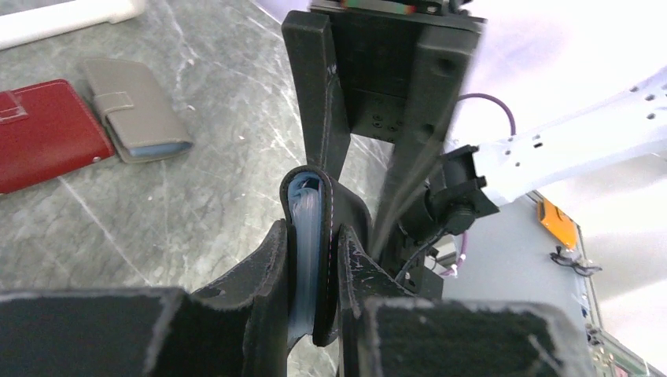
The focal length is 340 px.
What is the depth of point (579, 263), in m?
0.73
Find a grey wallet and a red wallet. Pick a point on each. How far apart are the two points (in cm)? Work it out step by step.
Grey wallet: at (151, 137), depth ~ 32.3 cm
Red wallet: at (54, 140), depth ~ 28.6 cm
Offset in the image plane ~ 6.4 cm
Depth offset = 32.3 - 28.6 = 3.7 cm
Distance = sqrt(offset in the image plane**2 + depth offset**2) = sqrt(6.4**2 + 3.7**2) = 7.4 cm
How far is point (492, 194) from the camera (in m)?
0.38
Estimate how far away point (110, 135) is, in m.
0.32
